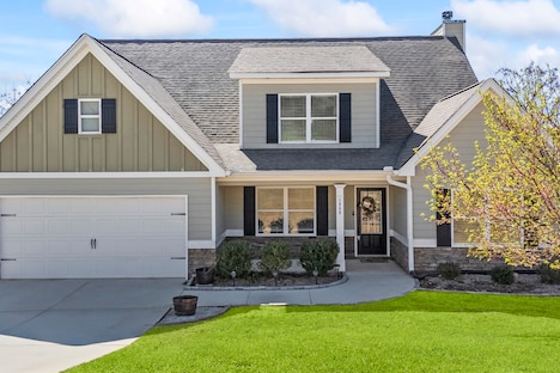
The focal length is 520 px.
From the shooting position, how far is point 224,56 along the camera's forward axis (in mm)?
20000

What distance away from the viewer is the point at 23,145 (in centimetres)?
1392

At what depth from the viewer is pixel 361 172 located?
47.7ft

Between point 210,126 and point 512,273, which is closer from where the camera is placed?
point 512,273

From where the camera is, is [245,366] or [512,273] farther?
[512,273]

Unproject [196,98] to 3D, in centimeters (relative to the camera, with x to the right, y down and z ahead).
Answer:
(-292, -309, 1808)

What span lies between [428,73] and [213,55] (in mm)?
8230

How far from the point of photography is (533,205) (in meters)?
8.92

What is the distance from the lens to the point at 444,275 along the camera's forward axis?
13844 mm

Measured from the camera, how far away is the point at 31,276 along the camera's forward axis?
14290 millimetres

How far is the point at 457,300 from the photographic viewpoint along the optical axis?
1198 cm

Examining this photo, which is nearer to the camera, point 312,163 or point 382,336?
point 382,336

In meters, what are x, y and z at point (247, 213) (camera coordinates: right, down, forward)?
(-1.03, 0.83, 16.30)

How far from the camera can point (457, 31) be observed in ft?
69.3

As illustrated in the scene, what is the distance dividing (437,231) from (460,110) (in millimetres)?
3335

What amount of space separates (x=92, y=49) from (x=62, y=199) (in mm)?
4113

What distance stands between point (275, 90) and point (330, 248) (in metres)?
5.28

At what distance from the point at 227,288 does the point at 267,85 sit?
649cm

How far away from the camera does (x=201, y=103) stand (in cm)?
1792

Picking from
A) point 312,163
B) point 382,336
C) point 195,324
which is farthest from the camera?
point 312,163

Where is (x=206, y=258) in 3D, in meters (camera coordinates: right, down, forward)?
(-1.98, 1.94, 14.09)

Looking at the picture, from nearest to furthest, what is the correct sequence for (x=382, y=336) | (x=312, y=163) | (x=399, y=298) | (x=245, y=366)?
1. (x=245, y=366)
2. (x=382, y=336)
3. (x=399, y=298)
4. (x=312, y=163)

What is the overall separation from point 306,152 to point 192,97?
5.01 metres
